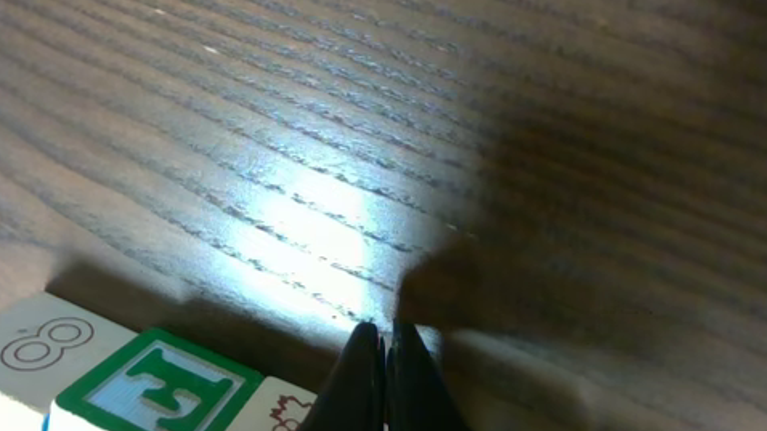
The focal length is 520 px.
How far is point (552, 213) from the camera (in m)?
0.094
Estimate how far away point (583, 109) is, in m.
0.090
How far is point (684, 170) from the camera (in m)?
0.088
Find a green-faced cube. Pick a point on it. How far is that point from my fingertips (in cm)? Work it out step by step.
Where the fingertips would meet: at (374, 364), depth ≈ 9.5 cm
Green-faced cube: at (146, 410), depth ≈ 9.6 cm
Forward = object depth - fingertip depth = 9.6 - 9.5 = 0.1 cm
Right of the fingertips ≈ -4.2 cm
Down from the fingertips ≈ 0.9 cm
Straight-line distance = √(forward² + right² + down²) = √(0.1² + (-4.2)² + 0.9²) = 4.3 cm
